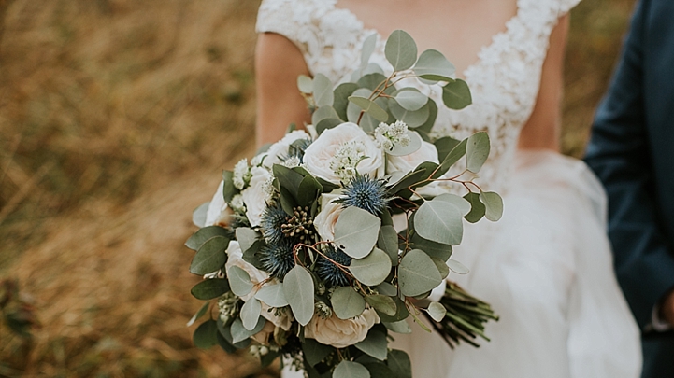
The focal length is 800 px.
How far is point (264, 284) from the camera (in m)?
0.79
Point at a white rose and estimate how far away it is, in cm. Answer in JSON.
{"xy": [344, 154], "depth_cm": 77.9}
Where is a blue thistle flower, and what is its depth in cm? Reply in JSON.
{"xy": [365, 194], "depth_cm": 76.5}
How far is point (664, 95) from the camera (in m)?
1.11
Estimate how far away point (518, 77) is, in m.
1.04
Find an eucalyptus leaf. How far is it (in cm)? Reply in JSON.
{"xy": [300, 293], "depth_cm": 74.3}
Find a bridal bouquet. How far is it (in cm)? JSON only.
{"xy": [347, 240], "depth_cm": 73.7}
